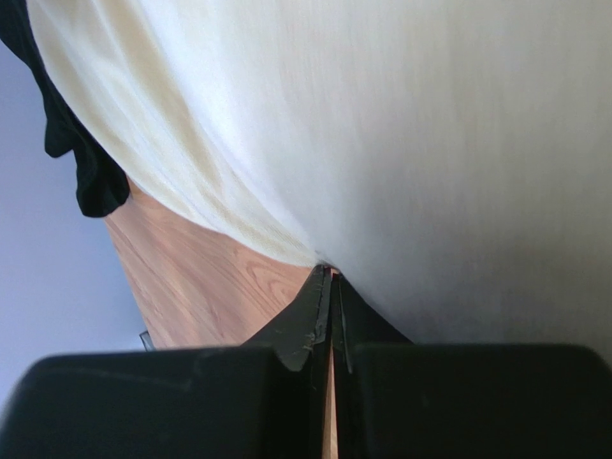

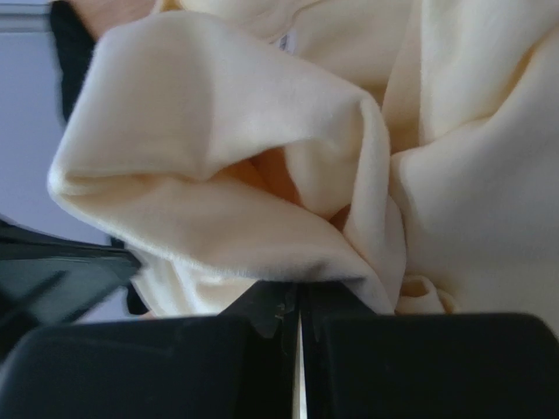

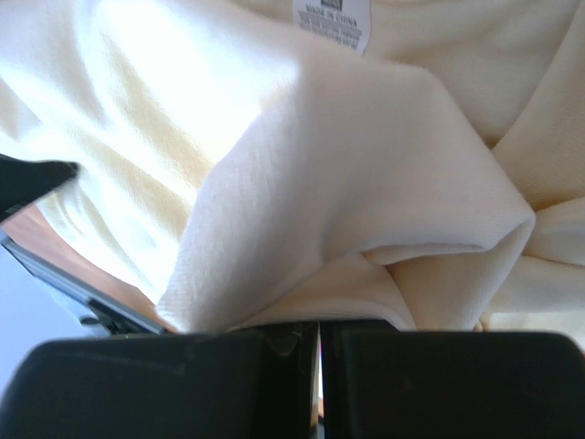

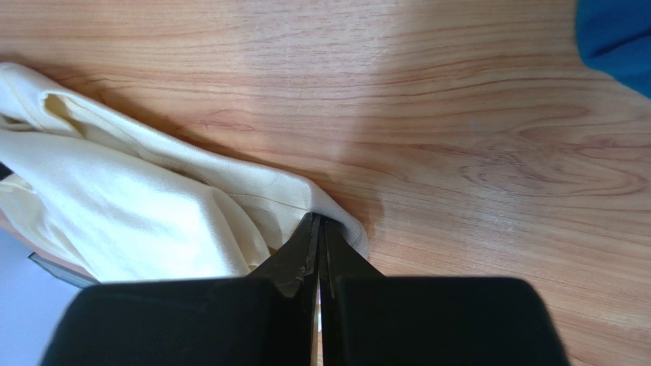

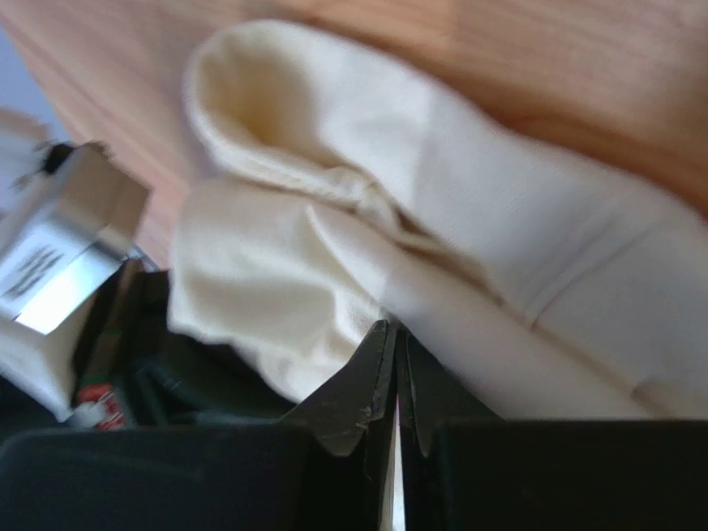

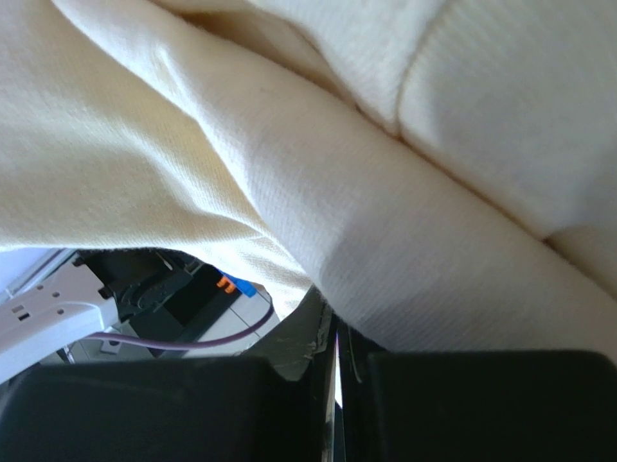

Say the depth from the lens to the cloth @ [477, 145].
Looks like 0.084 m.
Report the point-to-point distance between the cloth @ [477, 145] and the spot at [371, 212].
About 0.027 m, straight-line.
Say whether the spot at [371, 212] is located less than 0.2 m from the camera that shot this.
yes
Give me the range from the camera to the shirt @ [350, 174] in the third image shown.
Its depth is about 0.086 m.
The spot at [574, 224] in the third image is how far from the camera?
It's 0.091 m away.
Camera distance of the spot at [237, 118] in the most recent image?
It's about 0.098 m away.
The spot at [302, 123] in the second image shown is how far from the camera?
Approximately 0.104 m.
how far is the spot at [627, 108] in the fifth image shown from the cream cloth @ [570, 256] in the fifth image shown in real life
~0.028 m
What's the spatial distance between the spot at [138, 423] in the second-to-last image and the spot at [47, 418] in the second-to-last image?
My estimate is 0.039 m.
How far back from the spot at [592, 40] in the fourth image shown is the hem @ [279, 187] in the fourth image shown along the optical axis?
I'd say 0.074 m.
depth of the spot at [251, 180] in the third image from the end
I'd estimate 0.146 m.
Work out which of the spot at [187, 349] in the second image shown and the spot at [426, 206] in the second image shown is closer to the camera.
The spot at [187, 349] in the second image shown sits closer.
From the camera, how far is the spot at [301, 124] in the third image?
0.080 m from the camera.
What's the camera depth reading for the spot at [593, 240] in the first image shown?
Maybe 0.074 m.
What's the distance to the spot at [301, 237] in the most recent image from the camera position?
Maybe 0.093 m.
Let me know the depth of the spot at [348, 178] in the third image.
0.086 m or so.
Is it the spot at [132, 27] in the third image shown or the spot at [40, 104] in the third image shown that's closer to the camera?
That's the spot at [132, 27] in the third image shown.
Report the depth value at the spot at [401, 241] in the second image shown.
0.112 m, roughly.
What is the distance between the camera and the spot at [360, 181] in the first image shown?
0.115 m.
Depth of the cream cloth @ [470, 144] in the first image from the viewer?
The cream cloth @ [470, 144] in the first image sits about 0.086 m away.
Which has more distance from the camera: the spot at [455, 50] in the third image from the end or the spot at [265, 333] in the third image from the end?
The spot at [455, 50] in the third image from the end is more distant.
